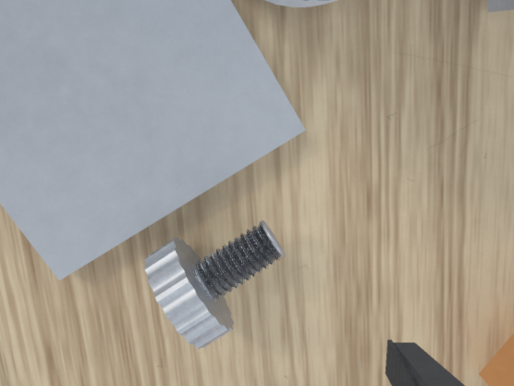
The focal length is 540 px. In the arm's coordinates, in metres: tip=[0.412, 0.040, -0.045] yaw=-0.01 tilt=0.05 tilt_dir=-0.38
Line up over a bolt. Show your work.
Bolt: pixel (207, 280)
Where the gripper would land: (184, 299)
Gap right in the image ≈ 0.008 m
Gap up in the image ≈ 0.001 m
Image right, in the arm's axes = (cos(yaw), sin(yaw)) = (cos(-0.01), sin(-0.01)) = (1.000, -0.010)
Image up, in the arm's axes = (-sin(yaw), cos(yaw)) = (0.010, 1.000)
Move = gap right × image right + gap up × image up = 0.008 × (1.000, -0.010) + 0.001 × (0.010, 1.000) = (0.008, 0.001) m
Target = tip + move = (0.412, 0.040) + (0.008, 0.001) = (0.420, 0.041) m
Distance to move = √(0.008² + 0.001²) = 0.008 m
Already lined up (within 0.02 m)? 0.008 < 0.02, so yes
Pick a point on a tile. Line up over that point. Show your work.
Tile: pixel (96, 95)
Where the gripper would land: (184, 299)
Gap right in the image ≈ -0.029 m
Gap up in the image ≈ 0.064 m
Image right, in the arm's axes = (cos(yaw), sin(yaw)) = (cos(-0.01), sin(-0.01)) = (1.000, -0.010)
Image up, in the arm's axes = (-sin(yaw), cos(yaw)) = (0.010, 1.000)
Move = gap right × image right + gap up × image up = -0.029 × (1.000, -0.010) + 0.064 × (0.010, 1.000) = (-0.028, 0.064) m
Target = tip + move = (0.412, 0.040) + (-0.028, 0.064) = (0.384, 0.104) m
Distance to move = √((-0.028)² + 0.064²) = 0.070 m
Already lined up (within 0.02 m)? 0.070 ≥ 0.02, so no
